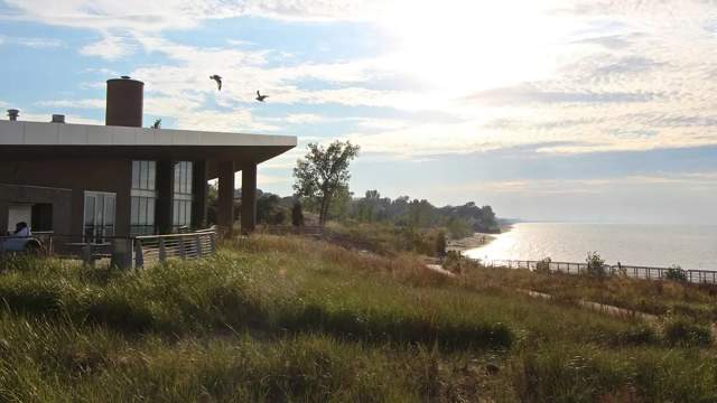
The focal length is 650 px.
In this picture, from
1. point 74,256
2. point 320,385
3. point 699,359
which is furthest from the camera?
point 74,256

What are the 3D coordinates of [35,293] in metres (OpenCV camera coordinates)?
(-6.05, 1.73, 12.12)

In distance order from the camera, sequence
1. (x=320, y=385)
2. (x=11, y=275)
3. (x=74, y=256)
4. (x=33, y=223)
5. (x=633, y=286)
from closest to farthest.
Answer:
(x=320, y=385), (x=11, y=275), (x=74, y=256), (x=33, y=223), (x=633, y=286)

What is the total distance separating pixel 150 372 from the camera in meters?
6.98

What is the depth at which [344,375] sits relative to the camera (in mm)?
7141

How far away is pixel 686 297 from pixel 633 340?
1887 cm

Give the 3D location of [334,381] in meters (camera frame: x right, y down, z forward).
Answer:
(-0.26, 1.95, 7.01)

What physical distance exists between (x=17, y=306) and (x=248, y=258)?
273 inches

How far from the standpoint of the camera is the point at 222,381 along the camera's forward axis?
22.1ft

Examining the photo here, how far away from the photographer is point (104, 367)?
7.60 metres

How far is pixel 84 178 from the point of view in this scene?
26609 mm

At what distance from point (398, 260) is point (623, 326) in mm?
15511

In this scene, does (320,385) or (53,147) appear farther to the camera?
(53,147)

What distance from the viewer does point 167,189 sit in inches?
1271

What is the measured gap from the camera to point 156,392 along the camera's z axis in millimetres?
6465

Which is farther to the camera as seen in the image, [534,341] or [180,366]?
[534,341]

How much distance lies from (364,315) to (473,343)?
5.87 feet

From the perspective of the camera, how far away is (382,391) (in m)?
6.62

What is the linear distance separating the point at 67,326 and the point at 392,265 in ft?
40.9

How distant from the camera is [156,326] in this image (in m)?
10.3

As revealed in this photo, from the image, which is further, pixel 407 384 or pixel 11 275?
pixel 11 275

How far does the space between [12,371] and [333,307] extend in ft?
16.7

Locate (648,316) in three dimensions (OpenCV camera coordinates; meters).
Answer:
(7.29, 2.89, 16.31)
